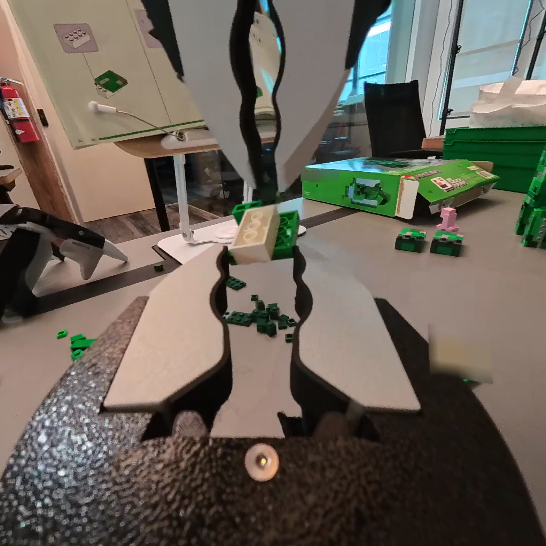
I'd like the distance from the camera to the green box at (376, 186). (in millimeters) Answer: 531mm.
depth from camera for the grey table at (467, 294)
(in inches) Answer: 11.6in.
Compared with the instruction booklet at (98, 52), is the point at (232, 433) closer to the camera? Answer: Yep.
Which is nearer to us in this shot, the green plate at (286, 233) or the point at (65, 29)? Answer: The green plate at (286, 233).
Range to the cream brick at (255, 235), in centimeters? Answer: 12.2cm.
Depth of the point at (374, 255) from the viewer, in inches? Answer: 15.4in.
